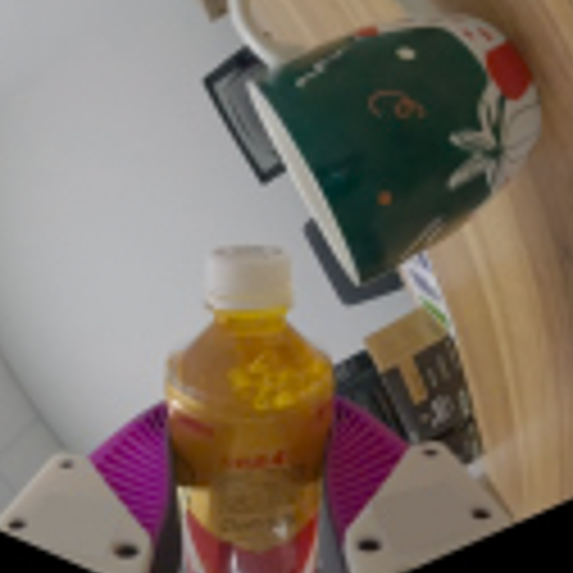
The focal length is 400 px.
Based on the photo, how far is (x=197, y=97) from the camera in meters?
1.44

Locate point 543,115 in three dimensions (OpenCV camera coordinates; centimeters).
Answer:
(10.1, -6.1, 11.8)

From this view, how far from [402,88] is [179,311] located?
162.1cm

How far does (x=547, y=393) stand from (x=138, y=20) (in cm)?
184.8

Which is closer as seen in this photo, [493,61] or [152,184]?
[493,61]

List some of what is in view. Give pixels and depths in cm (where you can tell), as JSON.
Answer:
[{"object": "dark green kettle", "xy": [388, 115], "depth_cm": 9.5}, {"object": "red knob", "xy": [507, 70], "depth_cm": 10.1}, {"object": "clear bottle", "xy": [247, 416]}]

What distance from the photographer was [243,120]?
3.849 feet

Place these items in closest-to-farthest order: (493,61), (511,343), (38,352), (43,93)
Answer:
(493,61) → (511,343) → (43,93) → (38,352)

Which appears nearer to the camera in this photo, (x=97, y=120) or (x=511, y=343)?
(x=511, y=343)

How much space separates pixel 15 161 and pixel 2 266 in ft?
1.69

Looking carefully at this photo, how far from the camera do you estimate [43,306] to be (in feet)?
5.31

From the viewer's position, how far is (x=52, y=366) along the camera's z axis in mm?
1685

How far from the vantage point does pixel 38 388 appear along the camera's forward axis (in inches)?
67.49

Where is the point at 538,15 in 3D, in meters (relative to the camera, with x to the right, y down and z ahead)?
(0.087, -0.083, 0.085)

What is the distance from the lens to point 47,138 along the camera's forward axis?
1452 mm

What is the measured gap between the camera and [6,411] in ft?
5.23

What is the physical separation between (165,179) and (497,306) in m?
1.48

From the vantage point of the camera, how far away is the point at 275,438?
0.333 ft
